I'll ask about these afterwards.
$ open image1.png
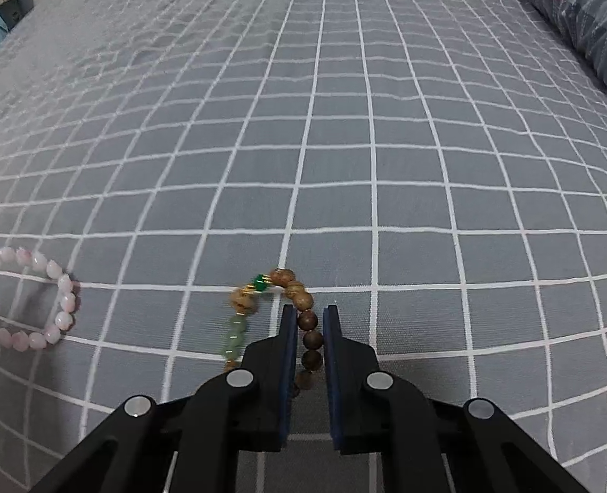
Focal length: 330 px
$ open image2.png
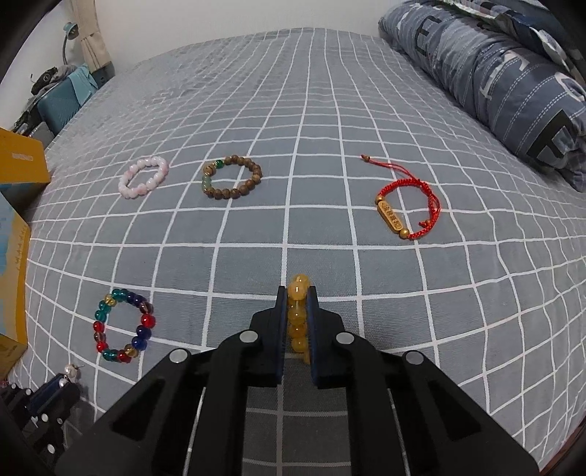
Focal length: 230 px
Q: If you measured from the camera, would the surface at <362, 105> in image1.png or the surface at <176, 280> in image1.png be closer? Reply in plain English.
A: The surface at <176, 280> in image1.png.
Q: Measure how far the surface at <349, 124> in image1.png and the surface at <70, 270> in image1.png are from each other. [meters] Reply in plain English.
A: About 0.231 m.
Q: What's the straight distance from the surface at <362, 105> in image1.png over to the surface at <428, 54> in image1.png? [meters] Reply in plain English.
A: 0.143 m
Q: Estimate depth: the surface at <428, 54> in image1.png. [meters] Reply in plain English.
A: 0.303 m or so.
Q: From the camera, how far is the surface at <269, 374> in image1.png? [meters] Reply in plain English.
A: Maybe 0.077 m.
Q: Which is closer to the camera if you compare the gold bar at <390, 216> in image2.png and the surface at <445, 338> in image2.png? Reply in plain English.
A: The surface at <445, 338> in image2.png.
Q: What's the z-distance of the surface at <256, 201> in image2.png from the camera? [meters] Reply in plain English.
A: Around 0.184 m.
